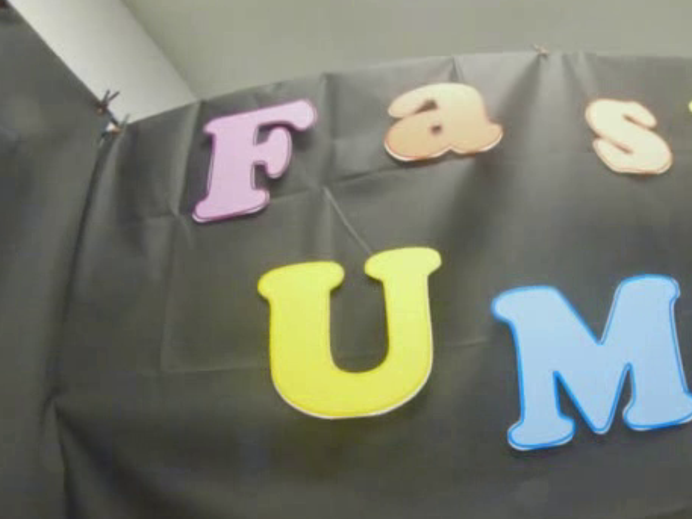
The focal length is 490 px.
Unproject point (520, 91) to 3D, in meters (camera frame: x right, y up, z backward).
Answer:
(0.426, 0.516, -1.143)

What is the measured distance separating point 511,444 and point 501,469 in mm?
54

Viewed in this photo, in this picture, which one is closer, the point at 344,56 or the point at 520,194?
the point at 520,194

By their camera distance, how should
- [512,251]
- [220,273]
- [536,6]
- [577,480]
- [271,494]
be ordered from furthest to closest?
[536,6] → [220,273] → [512,251] → [271,494] → [577,480]

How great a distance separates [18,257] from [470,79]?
1210 mm

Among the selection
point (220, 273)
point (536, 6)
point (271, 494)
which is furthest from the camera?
point (536, 6)

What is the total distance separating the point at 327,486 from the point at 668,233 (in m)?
0.882

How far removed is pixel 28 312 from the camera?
90.0 centimetres

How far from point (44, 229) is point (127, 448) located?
0.620 m

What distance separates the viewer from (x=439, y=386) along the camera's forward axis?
80.4cm

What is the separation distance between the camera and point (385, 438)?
78.3cm

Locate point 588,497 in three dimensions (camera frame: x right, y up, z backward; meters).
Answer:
(0.404, -0.448, -0.648)

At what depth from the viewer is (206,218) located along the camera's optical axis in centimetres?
113.9

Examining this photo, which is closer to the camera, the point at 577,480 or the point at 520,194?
the point at 577,480

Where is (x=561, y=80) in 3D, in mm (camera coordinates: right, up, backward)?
(545, 575, -1141)

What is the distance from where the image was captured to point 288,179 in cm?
114.9

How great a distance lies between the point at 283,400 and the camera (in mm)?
846

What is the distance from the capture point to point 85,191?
4.030ft

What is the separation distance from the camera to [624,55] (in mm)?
1166

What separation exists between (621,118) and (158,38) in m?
2.553

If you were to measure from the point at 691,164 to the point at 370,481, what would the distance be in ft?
3.479

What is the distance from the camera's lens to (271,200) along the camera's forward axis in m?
1.125

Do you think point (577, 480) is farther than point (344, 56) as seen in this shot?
No
